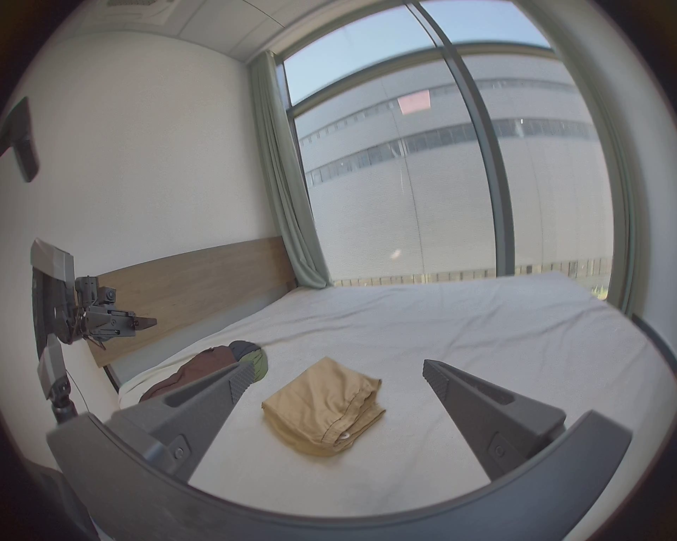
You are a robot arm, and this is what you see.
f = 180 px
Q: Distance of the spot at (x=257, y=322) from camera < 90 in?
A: yes
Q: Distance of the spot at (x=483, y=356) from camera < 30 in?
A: yes
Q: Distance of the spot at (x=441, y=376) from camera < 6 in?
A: yes
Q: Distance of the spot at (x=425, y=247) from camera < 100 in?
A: yes
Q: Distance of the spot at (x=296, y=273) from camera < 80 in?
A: yes
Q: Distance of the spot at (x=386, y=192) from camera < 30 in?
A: no
